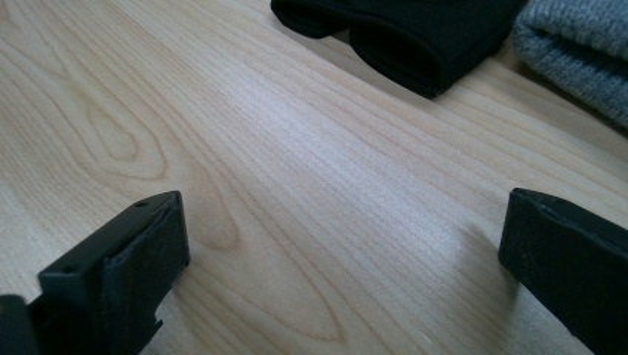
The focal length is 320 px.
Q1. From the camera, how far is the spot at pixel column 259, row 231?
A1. Maybe 99 millimetres.

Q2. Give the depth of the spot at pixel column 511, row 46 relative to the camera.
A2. Roughly 136 millimetres from the viewpoint.

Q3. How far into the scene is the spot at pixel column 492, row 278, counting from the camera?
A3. Around 93 millimetres.

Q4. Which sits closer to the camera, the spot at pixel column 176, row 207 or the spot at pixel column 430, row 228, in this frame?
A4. Going with the spot at pixel column 176, row 207.

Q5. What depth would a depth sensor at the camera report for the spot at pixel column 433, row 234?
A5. 99 millimetres, roughly.

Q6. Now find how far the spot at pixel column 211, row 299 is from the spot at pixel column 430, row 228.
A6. approx 68 millimetres

